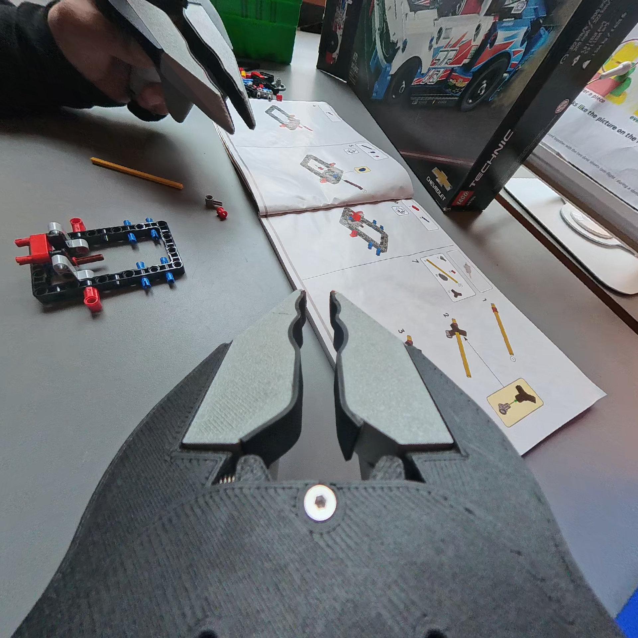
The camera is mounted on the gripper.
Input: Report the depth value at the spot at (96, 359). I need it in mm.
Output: Around 165 mm.
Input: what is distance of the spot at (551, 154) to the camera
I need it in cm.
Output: Around 28.8 cm.
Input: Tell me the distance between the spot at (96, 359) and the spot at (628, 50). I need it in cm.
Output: Around 54.0 cm.
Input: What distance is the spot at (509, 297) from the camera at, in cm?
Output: Around 26.9 cm.
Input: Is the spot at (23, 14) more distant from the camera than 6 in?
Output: Yes.
